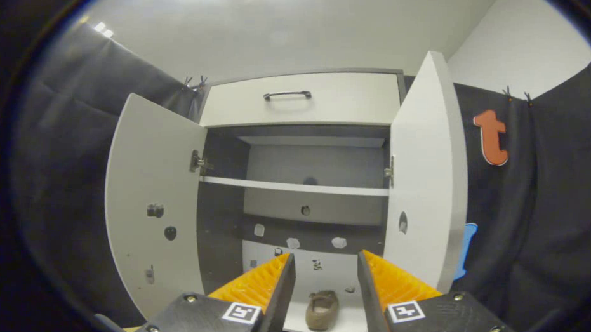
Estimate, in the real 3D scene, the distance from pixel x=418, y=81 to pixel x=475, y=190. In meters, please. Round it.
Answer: 0.59 m
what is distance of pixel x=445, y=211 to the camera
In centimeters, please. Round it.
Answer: 12 cm
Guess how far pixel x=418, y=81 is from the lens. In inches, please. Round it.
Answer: 8 in
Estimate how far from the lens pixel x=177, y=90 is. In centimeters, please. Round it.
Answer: 87 cm
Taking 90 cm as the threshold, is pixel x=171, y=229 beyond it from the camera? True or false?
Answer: False
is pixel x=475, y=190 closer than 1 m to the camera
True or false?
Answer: True
